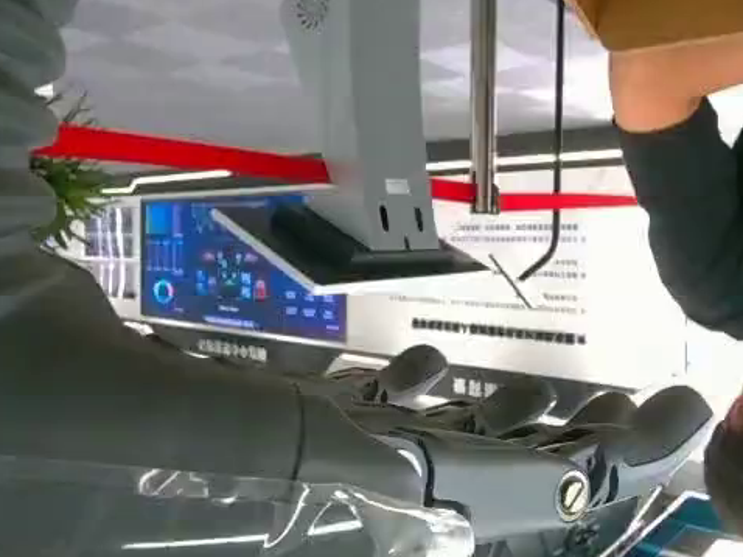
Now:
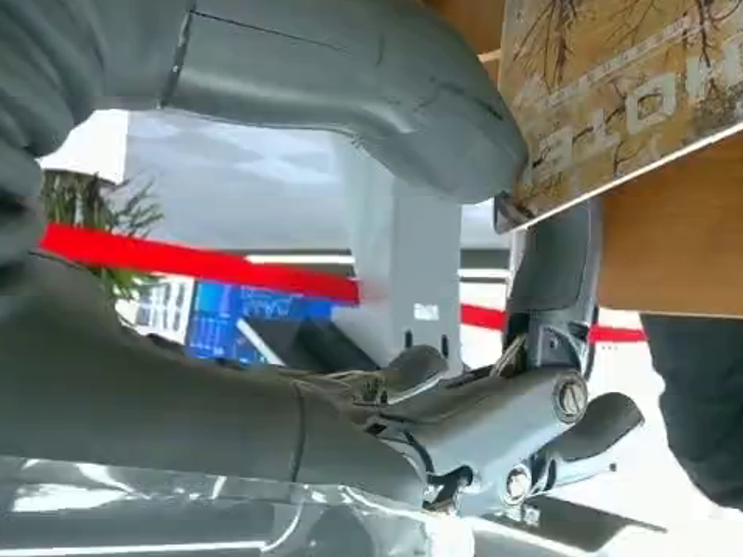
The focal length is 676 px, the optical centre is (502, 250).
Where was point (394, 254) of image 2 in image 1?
[359, 130]
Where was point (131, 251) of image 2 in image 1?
[97, 143]
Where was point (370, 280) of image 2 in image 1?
[339, 161]
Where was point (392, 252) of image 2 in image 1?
[357, 129]
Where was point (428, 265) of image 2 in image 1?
[394, 140]
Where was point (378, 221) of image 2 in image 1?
[339, 99]
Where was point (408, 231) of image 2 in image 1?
[371, 107]
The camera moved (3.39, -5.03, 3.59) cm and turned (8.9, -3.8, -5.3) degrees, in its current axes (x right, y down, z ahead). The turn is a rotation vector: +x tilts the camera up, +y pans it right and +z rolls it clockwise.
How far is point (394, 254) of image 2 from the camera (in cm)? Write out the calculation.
Same point in image 1: (359, 130)
Lens distortion: small
With the camera's turn undone = (359, 130) rotated by (-8.9, 3.8, 5.3) degrees = (414, 227)
Disparity in y = 227 - 254 = -27 px
Pixels from centre = 227 - 250 = -23 px
Depth = (focal length * move down - pixels from centre * move ahead) / disparity = (676 * (-5.03) - (-23) * 3.59) / (-27) = (-3400.28 - (-82.57)) / (-27) = -3317.71 / (-27) = 122.9 cm
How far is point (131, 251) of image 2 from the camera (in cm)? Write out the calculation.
Same point in image 1: (97, 143)
Lens distortion: small
With the camera's turn undone = (97, 143) rotated by (-8.9, 3.8, 5.3) degrees = (168, 218)
Disparity in x = 168 - 131 = 37 px
Pixels from centre = 168 - 502 = -334 px
Depth = (focal length * move right - pixels from centre * move ahead) / disparity = (676 * 3.39 - (-334) * 3.59) / 37 = (2291.64 - (-1199.06)) / 37 = 3490.7 / 37 = 94.3 cm
